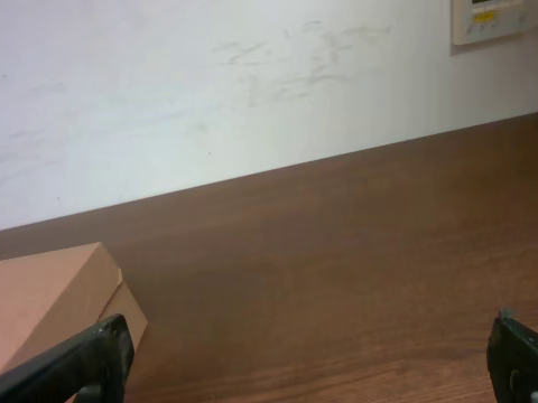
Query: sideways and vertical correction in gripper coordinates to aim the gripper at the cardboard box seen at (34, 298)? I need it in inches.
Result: Left 7.5 inches / down 3.7 inches.
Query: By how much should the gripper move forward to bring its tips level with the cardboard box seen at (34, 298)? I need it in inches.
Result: 4.9 inches.
